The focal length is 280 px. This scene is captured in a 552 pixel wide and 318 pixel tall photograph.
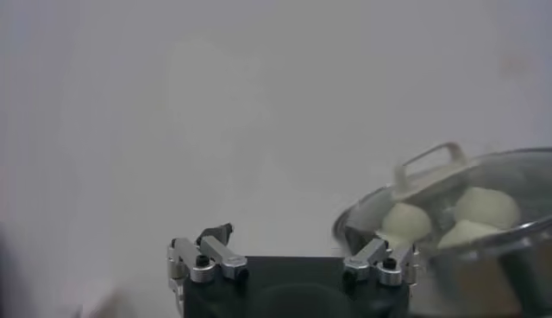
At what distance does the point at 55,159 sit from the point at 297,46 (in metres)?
0.677

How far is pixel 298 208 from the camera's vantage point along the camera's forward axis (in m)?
0.709

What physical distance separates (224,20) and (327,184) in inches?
18.77

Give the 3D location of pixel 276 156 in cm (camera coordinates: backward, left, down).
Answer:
(-70.4, 0.2, -0.8)

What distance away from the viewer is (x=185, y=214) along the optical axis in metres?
0.715

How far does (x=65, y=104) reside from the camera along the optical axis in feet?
2.344

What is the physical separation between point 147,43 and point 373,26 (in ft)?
1.834

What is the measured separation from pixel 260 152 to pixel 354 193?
0.253m

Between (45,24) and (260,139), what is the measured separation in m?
0.616

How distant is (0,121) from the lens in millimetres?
725

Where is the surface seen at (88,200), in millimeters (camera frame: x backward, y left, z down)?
(-719, 483, 102)

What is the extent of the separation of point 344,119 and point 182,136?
404 millimetres

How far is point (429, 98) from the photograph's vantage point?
673mm

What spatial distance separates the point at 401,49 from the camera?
26.44 inches

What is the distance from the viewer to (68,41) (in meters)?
0.711

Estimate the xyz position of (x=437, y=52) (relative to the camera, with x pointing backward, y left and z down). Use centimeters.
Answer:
(-66.3, -37.8, -25.3)

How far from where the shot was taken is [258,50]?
2.281 ft

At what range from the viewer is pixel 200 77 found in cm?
70.4
